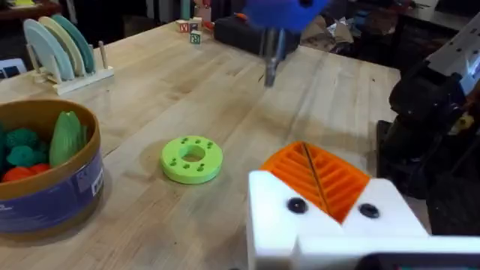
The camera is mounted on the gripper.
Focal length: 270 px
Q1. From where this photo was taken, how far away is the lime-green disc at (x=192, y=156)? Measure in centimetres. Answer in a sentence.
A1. The lime-green disc at (x=192, y=156) appears at a camera distance of 41.4 centimetres.

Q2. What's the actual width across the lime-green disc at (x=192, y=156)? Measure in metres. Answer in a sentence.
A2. The lime-green disc at (x=192, y=156) measures 0.085 metres across.

